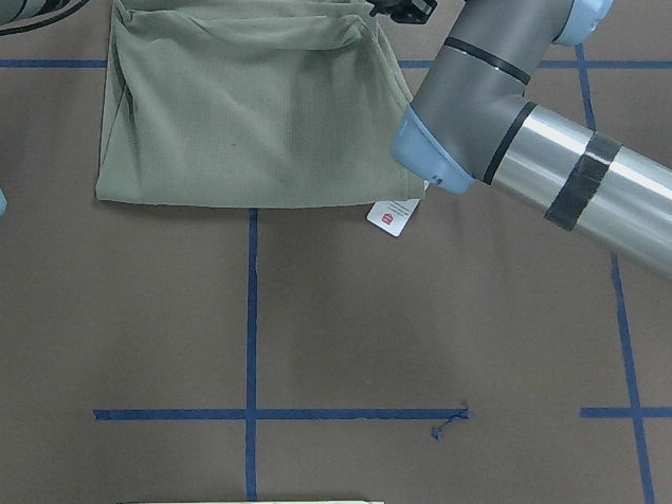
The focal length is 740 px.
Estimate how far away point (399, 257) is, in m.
0.82
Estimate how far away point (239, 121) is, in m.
0.84
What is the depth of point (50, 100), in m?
0.88
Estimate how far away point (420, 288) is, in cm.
80.4
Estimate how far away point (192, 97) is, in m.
0.85
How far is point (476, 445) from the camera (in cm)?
75.0
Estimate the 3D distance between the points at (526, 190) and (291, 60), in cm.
38.3
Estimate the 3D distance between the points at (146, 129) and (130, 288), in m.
0.17
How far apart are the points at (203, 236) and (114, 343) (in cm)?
14.7
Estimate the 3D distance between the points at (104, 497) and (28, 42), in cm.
52.2
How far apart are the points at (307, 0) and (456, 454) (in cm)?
53.7
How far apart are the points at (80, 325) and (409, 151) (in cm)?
41.2
